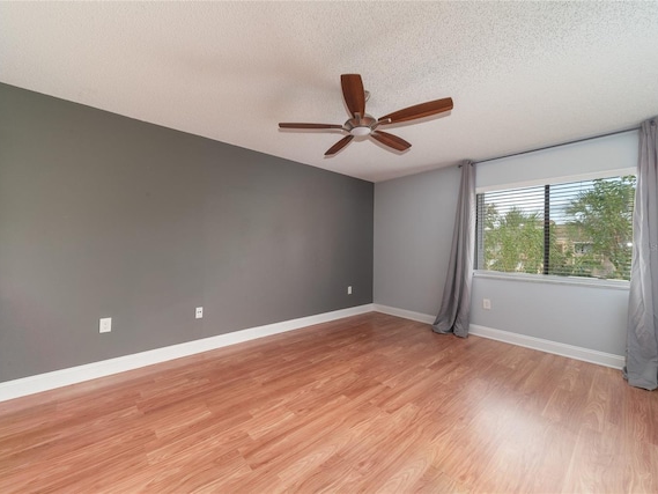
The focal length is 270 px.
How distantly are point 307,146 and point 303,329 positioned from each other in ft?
8.04

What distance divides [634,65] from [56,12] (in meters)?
3.46

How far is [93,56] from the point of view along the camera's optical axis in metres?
1.73

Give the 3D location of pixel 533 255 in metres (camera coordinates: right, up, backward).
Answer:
(2.50, -0.10, -3.45)

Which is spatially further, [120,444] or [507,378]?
[507,378]

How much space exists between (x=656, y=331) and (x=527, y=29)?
2.78 metres

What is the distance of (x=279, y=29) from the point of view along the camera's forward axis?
59.8 inches

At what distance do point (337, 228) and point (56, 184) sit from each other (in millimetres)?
3306

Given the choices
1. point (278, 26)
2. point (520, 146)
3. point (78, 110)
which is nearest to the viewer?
point (278, 26)

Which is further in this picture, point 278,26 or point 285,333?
point 285,333

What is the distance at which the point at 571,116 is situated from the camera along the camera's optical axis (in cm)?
251

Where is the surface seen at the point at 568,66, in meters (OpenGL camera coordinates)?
(1.57, 1.19, -1.85)

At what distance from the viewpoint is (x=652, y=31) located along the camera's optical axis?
5.14 feet

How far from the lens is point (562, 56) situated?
1752 mm

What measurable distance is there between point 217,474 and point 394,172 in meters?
4.13

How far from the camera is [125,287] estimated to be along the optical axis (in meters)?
2.52

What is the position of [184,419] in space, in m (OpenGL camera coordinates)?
(-0.99, -1.18, -1.84)

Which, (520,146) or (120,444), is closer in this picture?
(120,444)

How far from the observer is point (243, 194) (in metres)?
3.35

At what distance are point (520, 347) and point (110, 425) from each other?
159 inches

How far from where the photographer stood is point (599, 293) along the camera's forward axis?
294cm

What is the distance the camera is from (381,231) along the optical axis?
16.3ft

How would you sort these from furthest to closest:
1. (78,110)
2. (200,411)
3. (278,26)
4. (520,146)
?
(520,146)
(78,110)
(200,411)
(278,26)
